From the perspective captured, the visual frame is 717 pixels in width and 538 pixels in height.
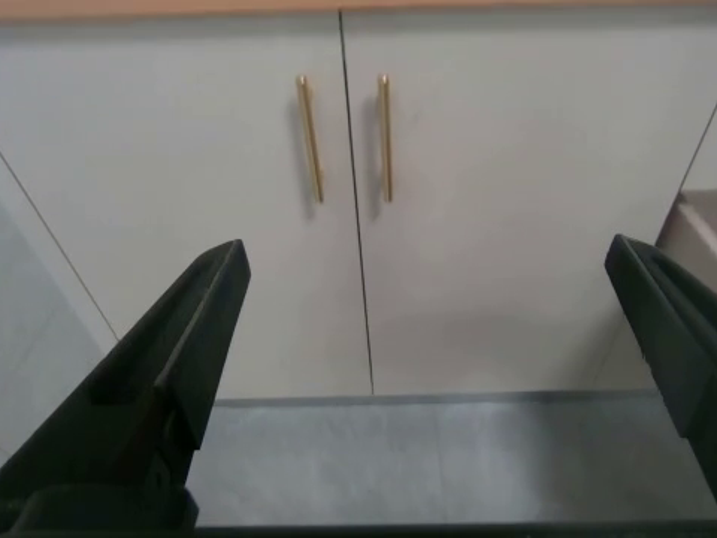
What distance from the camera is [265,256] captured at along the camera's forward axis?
2.206ft

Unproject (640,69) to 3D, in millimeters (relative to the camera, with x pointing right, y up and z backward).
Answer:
(293, 208, -481)

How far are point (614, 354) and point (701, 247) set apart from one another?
29.2 cm

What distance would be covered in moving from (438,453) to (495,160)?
61.1cm

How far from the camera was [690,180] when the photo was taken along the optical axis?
57.1cm

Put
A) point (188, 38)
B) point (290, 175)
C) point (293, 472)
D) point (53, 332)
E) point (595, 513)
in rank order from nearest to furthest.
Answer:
1. point (188, 38)
2. point (290, 175)
3. point (53, 332)
4. point (595, 513)
5. point (293, 472)

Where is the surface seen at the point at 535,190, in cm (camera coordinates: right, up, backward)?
(22.1, 9.8, -58.9)

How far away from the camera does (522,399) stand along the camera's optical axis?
99.1 centimetres

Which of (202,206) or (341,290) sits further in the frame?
(341,290)

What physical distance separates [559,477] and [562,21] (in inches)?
30.59

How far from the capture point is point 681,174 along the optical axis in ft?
1.858

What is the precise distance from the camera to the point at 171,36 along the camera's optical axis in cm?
47.7

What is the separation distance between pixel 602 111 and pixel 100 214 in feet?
2.001

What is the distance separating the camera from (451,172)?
22.66 inches

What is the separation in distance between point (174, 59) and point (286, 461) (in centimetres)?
73.7

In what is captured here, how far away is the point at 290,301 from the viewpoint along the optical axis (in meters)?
0.733

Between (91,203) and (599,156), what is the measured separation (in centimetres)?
61.8

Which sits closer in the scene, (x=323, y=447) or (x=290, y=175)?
(x=290, y=175)

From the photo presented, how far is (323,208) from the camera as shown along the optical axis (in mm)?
616

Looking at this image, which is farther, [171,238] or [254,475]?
[254,475]

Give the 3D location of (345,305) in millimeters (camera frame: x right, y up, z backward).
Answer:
(-18, -56, -738)

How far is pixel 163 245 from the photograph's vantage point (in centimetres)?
65.9

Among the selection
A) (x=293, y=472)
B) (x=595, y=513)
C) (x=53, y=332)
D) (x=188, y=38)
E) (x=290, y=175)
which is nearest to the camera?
(x=188, y=38)
